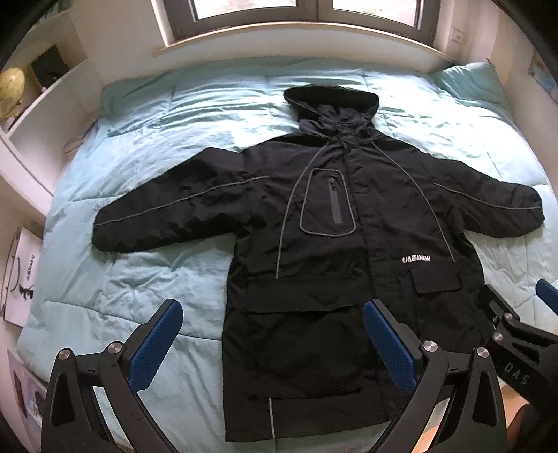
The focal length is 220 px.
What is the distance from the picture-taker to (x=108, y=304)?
1.120ft

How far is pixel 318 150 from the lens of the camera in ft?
1.556

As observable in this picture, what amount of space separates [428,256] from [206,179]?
48.2cm

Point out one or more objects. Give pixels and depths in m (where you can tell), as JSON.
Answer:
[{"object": "window", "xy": [307, 13]}, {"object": "black hooded jacket", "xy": [348, 223], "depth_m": 0.394}]

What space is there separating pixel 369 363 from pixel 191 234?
38.6 cm

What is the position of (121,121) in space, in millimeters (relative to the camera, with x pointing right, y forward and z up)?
(-619, 613, 460)

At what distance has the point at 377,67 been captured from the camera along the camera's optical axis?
60.4 centimetres

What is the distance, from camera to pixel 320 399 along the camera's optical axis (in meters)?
0.249

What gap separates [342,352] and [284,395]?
0.366 ft

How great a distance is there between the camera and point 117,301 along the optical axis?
0.344 meters

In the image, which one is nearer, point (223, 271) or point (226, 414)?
point (226, 414)

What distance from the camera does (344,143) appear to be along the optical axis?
47.7 centimetres

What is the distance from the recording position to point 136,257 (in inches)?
15.12

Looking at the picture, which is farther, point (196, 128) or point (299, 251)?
point (196, 128)

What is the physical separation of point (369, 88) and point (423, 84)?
0.306 m

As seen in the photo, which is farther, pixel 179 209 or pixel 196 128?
pixel 196 128

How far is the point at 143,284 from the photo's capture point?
1.185ft

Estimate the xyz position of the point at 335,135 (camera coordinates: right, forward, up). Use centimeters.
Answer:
(15.1, 48.8, 25.3)
